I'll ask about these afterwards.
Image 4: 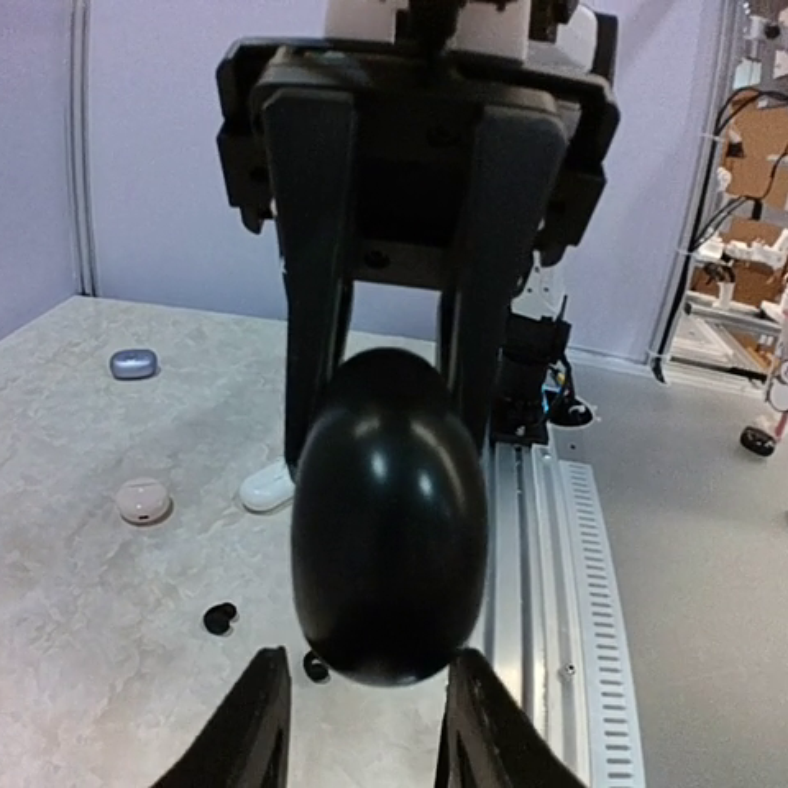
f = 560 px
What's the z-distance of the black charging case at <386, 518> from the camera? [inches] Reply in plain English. The depth at the black charging case at <386, 518> is 2.3 in.
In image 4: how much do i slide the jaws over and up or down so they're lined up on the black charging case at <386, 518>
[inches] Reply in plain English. To line the gripper up with the black charging case at <386, 518>, it should move 0.1 in right and 1.9 in up.
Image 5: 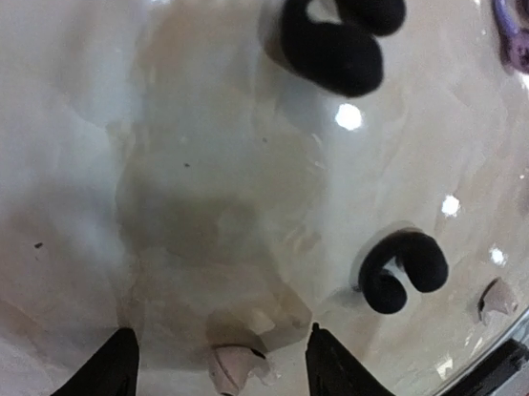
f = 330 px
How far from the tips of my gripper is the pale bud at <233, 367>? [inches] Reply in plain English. Distance from the claw tips to the pale bud at <233, 367> is estimated at 0.3 in.
